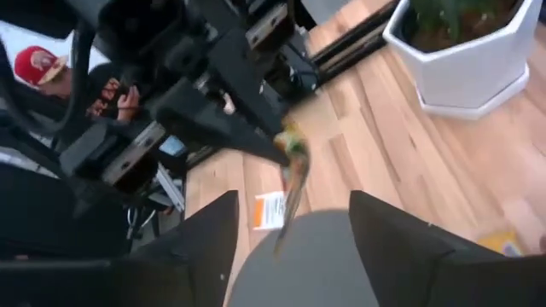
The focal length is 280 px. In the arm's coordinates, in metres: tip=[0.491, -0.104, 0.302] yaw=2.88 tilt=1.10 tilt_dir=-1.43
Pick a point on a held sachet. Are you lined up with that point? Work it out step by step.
Held sachet: at (293, 166)
Spot straight below the gripper: (445, 293)
Gap right in the image ≈ -0.018 m
Gap up in the image ≈ 0.037 m
Image right, in the arm's axes = (cos(yaw), sin(yaw)) = (cos(2.88), sin(2.88)) = (-0.966, 0.259)
Image up, in the arm's axes = (-sin(yaw), cos(yaw)) = (-0.259, -0.966)
Move = gap right * image right + gap up * image up = -0.018 * (-0.966, 0.259) + 0.037 * (-0.259, -0.966) = (0.008, -0.040) m
New position = tip + move = (0.491, -0.104) + (0.008, -0.040) = (0.499, -0.144) m
Distance to move = sqrt(0.008^2 + (-0.040)^2) = 0.041 m
Lined up (within 0.02 m)? 0.041 >= 0.02, so no
